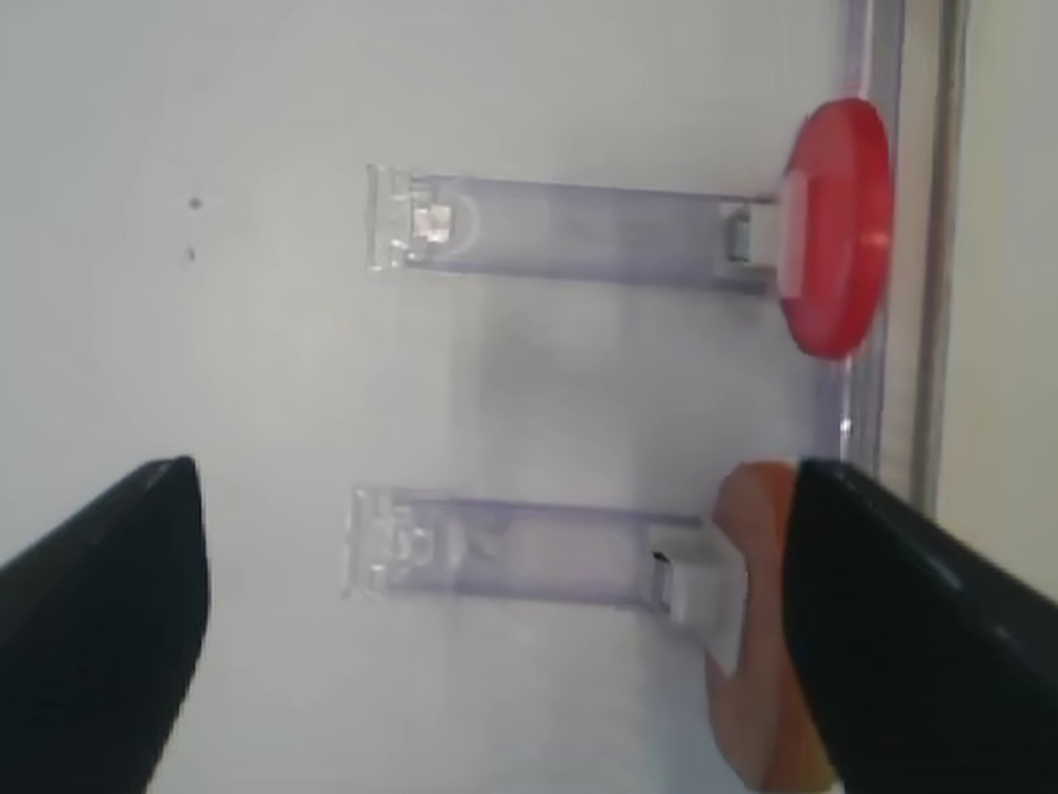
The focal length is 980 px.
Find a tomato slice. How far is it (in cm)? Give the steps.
Location: (843, 224)
Endpoints: (832, 359), (840, 98)
Size in the image = √((840 − 832)² + (359 − 98)²) = 261 px
Physical size ≈ 8.0 cm
Depth = focal length × physical size / size in the image = 980 × 8.0 / 261 = 30.0 cm
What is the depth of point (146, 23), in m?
0.36
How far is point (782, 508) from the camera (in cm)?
28.5
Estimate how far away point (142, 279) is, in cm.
35.9
